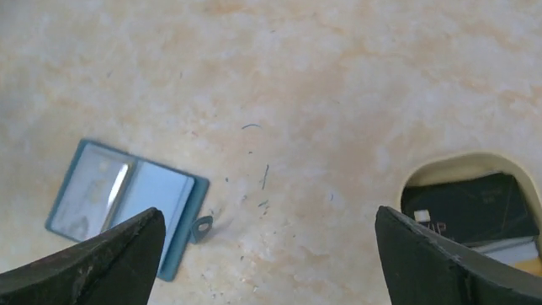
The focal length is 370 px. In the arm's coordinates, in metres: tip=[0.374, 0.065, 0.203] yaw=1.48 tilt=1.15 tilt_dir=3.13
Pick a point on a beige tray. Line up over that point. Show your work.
Beige tray: pixel (464, 166)
Going straight down, the gripper lands at: (308, 242)
Offset right in the image ≈ 0.127 m
Offset up in the image ≈ 0.055 m
Image right, in the arm's axes = (cos(yaw), sin(yaw)) = (cos(1.48), sin(1.48)) = (0.091, 0.996)
Image up, in the arm's axes = (-sin(yaw), cos(yaw)) = (-0.996, 0.091)
Move = offset right * image right + offset up * image up = 0.127 * (0.091, 0.996) + 0.055 * (-0.996, 0.091) = (-0.043, 0.131) m
Target = tip + move = (0.374, 0.065) + (-0.043, 0.131) = (0.331, 0.196) m
Length of the move = sqrt((-0.043)^2 + 0.131^2) = 0.138 m
Lined up to begin with (within 0.02 m)? 0.138 >= 0.02, so no
